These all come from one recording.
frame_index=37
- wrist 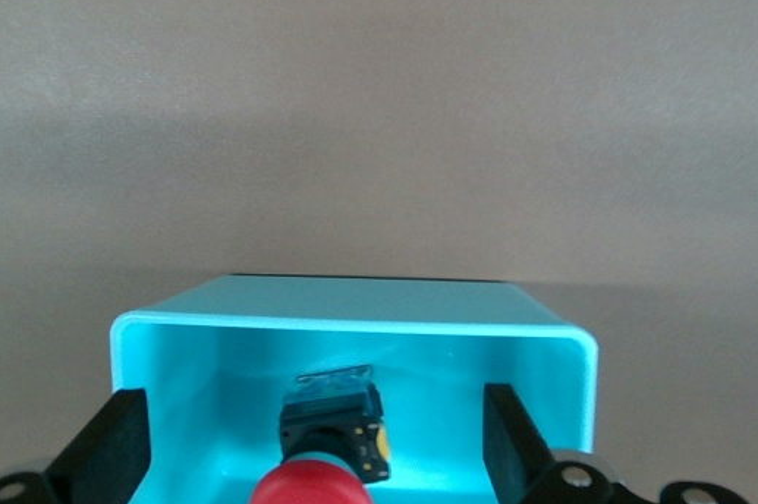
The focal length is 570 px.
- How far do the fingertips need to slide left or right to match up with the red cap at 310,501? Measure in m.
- Left: 0.002 meters
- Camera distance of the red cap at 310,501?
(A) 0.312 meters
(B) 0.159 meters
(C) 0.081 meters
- B
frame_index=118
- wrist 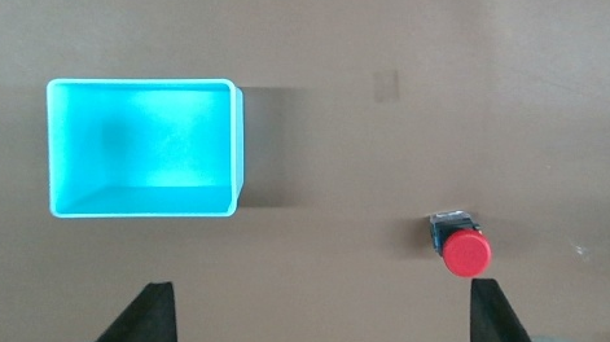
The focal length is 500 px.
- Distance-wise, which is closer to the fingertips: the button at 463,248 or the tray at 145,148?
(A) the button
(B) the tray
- A
